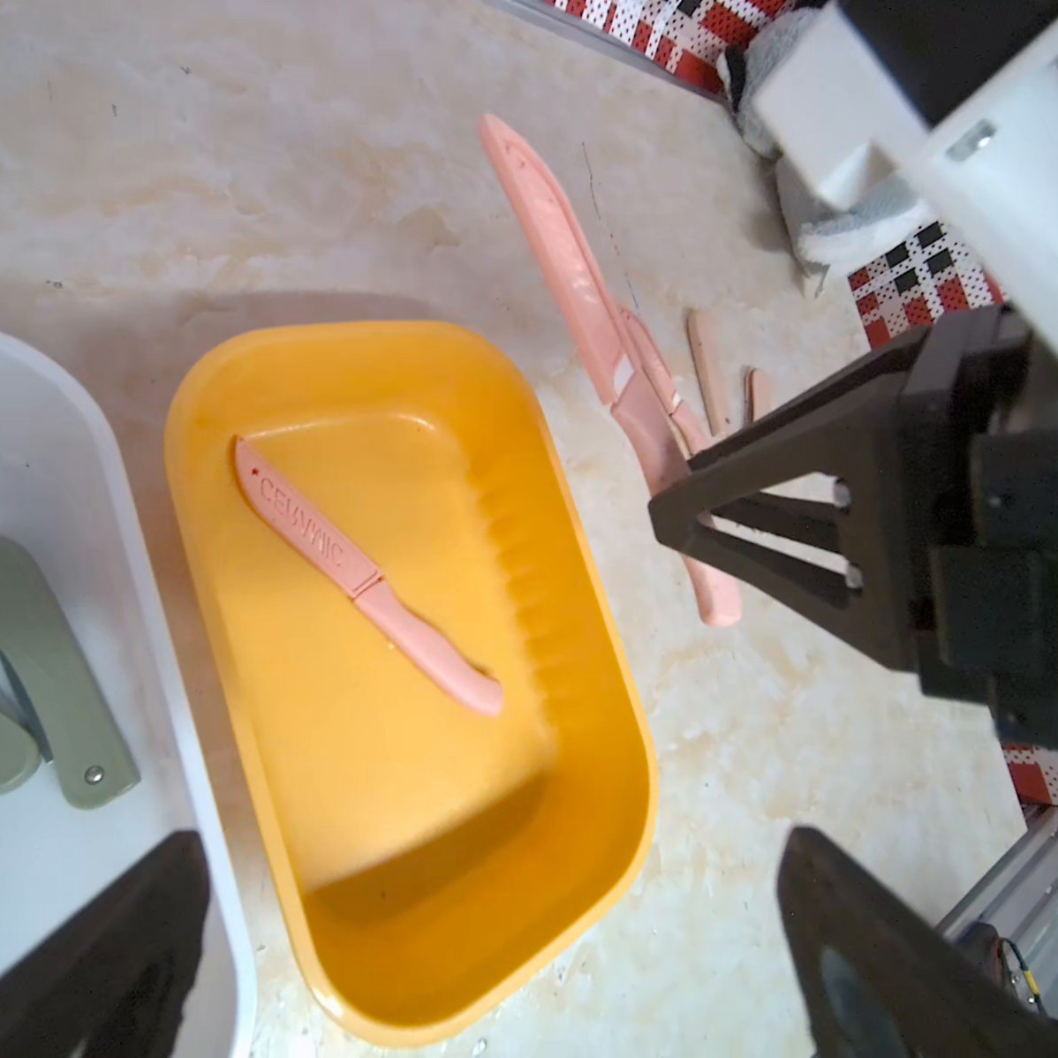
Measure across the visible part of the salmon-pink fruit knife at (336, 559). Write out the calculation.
Real size: about 16.9 cm
Opposite edges: (234, 461), (498, 713)
Size in the image = sqrt((498 - 234)^2 + (713 - 461)^2) = 365 px
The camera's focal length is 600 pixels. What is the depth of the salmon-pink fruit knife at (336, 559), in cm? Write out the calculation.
Distance from the camera = focal length * real size / size in the image = 600 * 16.9 / 365 = 27.8 cm
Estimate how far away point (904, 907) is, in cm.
7.4
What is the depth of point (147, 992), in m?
0.083
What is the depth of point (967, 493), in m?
0.126
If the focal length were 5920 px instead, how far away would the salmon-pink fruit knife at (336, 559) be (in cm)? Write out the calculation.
Distance from the camera = focal length * real size / size in the image = 5920 * 16.9 / 365 = 274.1 cm
